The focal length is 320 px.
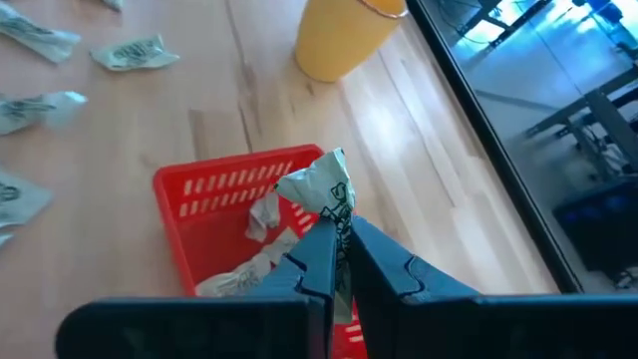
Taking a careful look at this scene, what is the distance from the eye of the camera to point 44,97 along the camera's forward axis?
186 mm

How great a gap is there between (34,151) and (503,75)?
343.8cm

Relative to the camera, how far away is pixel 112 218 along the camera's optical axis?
7.77 inches

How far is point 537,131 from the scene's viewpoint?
106.74 inches

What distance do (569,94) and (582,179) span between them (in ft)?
4.30

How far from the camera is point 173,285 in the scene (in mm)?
197

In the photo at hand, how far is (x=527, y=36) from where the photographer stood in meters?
3.67

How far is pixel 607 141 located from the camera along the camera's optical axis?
8.387ft

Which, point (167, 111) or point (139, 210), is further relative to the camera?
point (167, 111)

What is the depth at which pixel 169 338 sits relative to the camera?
0.114ft

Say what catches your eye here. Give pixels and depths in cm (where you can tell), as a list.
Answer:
- basket [214, 179]: 19.4 cm
- packet [324, 189]

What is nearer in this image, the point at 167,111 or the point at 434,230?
the point at 167,111

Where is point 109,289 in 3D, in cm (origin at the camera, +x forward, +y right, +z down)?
(18.0, -11.7, 6.2)

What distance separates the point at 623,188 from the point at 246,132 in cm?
275.0

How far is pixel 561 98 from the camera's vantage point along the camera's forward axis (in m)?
3.31

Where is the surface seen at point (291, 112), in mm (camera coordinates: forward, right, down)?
(315, -25, -64)

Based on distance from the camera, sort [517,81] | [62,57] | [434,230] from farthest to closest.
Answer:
1. [517,81]
2. [434,230]
3. [62,57]

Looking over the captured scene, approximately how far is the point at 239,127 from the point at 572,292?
1.401 feet
